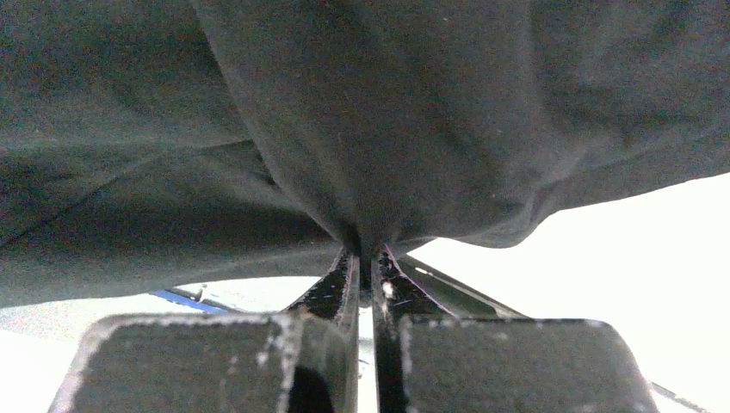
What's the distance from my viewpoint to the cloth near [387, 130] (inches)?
~5.6 inches
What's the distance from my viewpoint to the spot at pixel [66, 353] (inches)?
~7.5 inches
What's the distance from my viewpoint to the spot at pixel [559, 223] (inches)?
~7.2 inches
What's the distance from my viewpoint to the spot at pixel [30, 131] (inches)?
~4.9 inches
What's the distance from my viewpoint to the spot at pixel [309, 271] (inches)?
~7.2 inches
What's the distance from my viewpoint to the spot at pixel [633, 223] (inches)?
~7.4 inches
